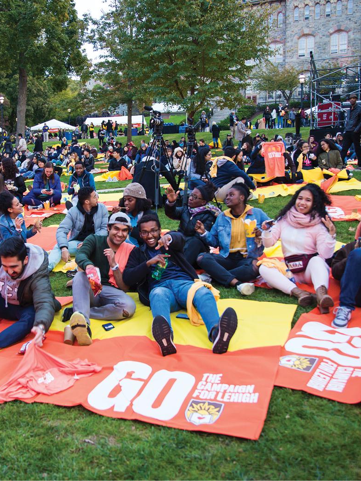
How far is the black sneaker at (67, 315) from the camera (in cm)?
452.7
